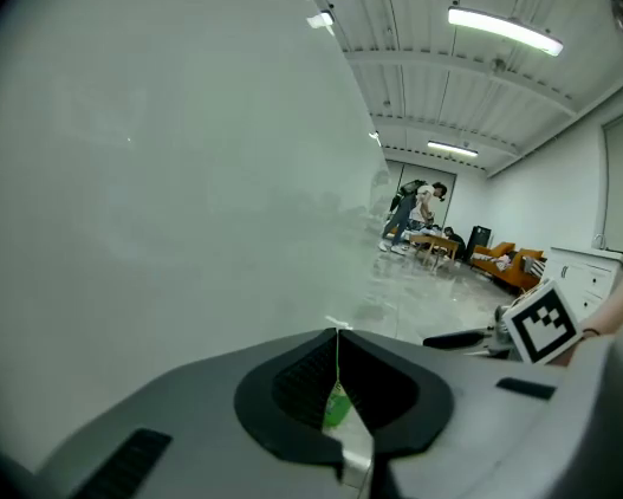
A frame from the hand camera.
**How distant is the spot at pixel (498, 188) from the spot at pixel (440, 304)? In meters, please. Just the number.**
4.89

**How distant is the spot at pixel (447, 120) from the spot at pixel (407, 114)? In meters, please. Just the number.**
0.88

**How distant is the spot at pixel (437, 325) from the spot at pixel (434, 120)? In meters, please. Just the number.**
4.22

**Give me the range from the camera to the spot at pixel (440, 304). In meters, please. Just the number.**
1.02

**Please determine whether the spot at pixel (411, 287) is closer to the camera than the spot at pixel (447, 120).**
Yep.

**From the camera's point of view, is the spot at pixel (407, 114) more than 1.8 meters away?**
Yep.

